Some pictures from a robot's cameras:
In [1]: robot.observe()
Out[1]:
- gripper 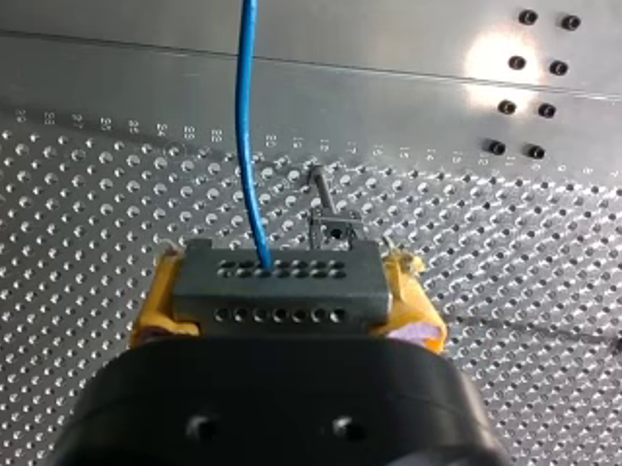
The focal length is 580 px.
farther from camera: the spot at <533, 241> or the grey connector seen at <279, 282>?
spot at <533, 241>
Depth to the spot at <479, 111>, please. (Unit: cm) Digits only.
43.1
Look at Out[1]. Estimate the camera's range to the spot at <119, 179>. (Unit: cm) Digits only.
42.8
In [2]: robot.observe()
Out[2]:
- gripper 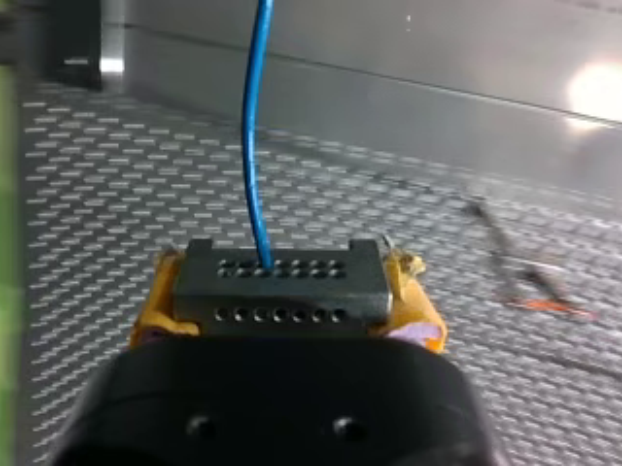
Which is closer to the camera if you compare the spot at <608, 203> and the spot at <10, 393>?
spot at <608, 203>
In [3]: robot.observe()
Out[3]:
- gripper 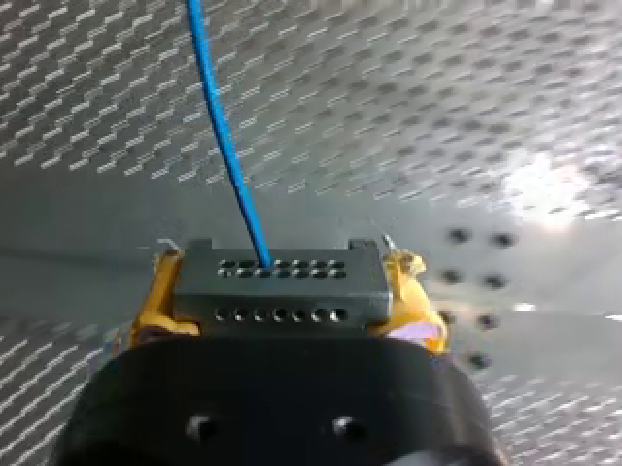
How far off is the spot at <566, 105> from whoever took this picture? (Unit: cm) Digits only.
40.3
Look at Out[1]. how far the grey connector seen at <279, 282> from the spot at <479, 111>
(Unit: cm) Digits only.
35.2
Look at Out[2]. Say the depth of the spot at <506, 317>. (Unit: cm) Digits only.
47.0
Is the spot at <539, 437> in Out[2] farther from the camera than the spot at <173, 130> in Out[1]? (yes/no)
yes
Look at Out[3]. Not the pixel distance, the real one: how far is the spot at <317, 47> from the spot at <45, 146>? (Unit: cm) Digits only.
20.7
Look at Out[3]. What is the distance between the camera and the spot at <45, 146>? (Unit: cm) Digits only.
41.3
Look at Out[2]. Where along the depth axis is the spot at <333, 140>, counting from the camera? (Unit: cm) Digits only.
43.5
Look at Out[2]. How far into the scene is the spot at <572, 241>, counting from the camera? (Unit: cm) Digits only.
44.5
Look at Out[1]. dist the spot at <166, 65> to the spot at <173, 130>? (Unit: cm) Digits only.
4.6
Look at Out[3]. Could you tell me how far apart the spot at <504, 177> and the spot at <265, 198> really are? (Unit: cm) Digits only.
16.7
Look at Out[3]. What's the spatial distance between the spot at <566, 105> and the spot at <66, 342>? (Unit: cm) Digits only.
39.9
